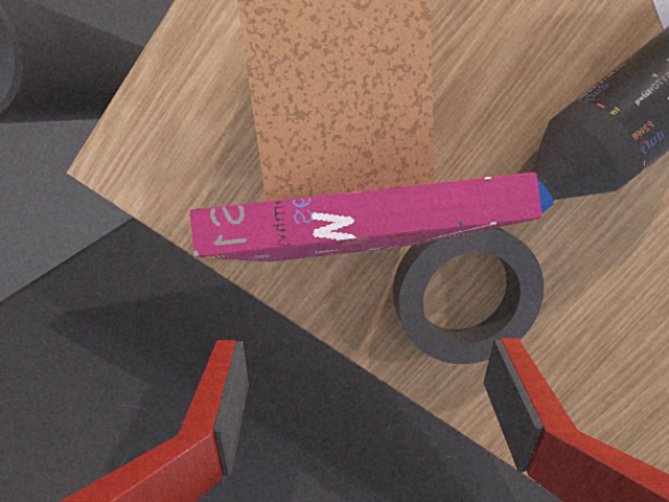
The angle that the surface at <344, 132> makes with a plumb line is 90°.
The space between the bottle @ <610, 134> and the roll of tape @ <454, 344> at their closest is 19 millimetres.
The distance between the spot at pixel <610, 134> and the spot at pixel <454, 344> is 181 millimetres.
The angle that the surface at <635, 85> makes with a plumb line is 38°.
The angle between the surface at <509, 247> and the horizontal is 0°.
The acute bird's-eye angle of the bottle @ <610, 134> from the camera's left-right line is 39°.
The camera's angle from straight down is 18°.
